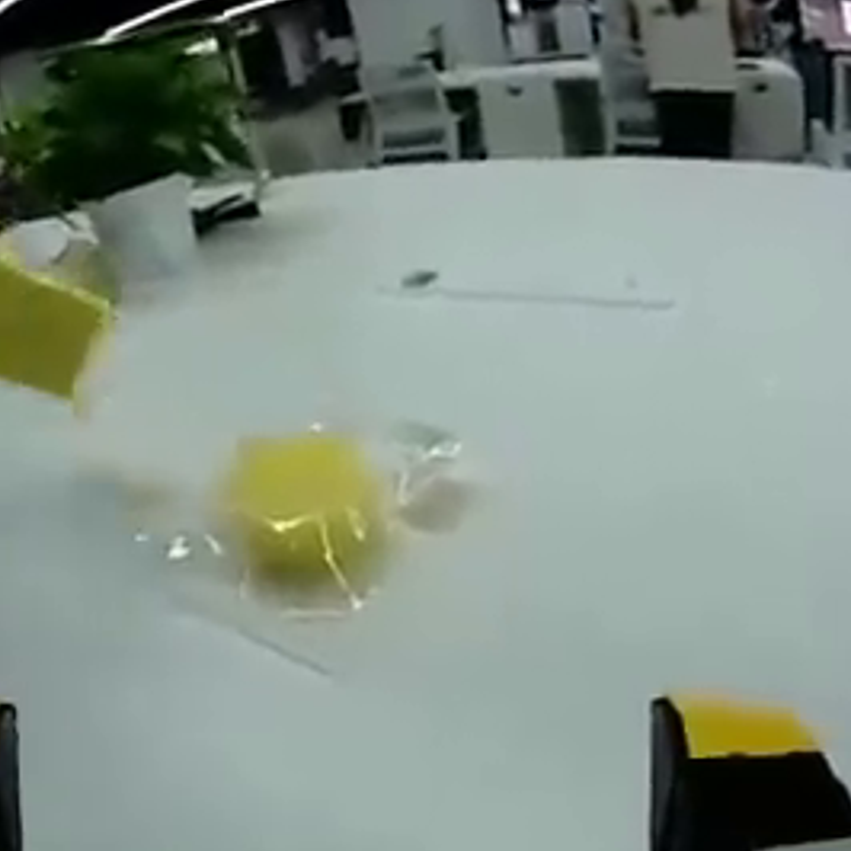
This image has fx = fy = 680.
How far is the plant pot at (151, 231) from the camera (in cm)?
93.6
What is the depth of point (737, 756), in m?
0.079
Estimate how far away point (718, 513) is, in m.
0.298
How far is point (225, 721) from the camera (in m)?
0.265
